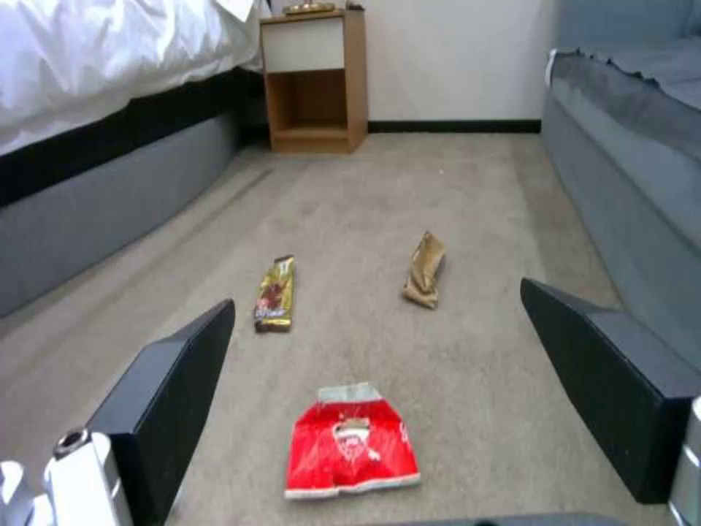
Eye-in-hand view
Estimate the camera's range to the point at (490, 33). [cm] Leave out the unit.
157
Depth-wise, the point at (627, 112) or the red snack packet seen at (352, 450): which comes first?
red snack packet seen at (352, 450)
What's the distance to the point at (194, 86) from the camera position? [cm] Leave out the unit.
126
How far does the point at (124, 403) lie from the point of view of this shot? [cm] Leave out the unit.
8
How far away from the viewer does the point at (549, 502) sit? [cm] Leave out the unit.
41
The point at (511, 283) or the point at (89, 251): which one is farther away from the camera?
point at (89, 251)
